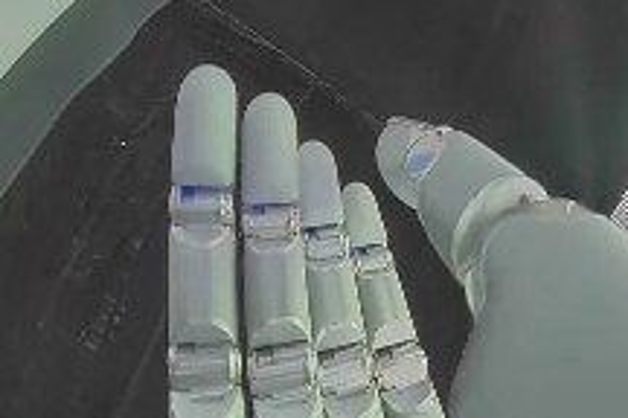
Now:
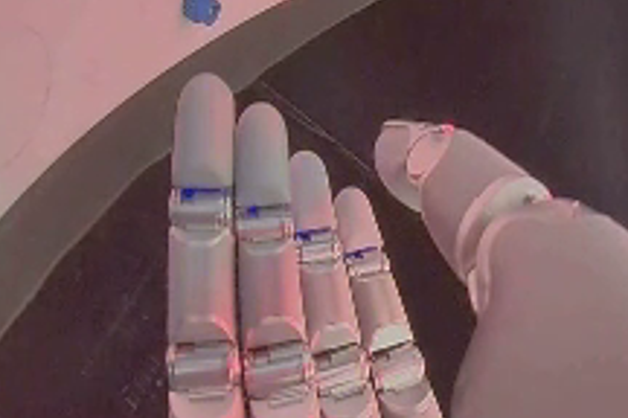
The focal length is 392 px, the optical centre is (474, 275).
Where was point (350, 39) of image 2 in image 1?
out of view
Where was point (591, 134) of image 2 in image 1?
[544, 31]
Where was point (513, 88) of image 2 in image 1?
out of view
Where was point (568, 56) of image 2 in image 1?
out of view
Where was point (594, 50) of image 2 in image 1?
out of view
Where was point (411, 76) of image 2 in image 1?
out of view
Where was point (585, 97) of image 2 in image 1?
out of view
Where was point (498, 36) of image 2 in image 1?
out of view
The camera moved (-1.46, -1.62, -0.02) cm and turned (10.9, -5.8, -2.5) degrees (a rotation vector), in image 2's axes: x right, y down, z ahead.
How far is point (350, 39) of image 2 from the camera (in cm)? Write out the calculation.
In image 1: out of view, so can't triangulate
Depth by eye: about 90.3 cm
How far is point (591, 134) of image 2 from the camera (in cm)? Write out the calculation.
In image 1: (544, 31)
Lens distortion: too large to triangulate
Depth by eye: about 104.9 cm
